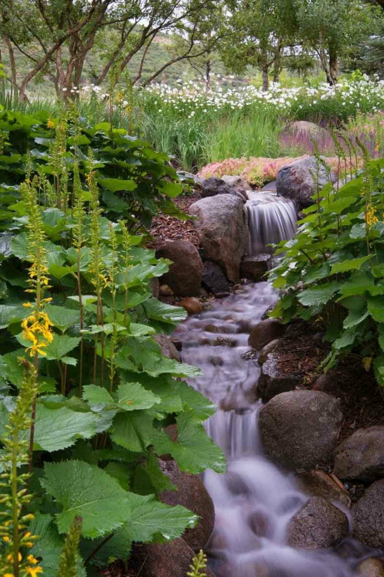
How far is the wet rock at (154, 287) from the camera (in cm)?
502.0
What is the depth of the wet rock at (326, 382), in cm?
351.0
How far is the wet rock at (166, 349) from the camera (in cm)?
354.9
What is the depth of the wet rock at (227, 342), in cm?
488.3
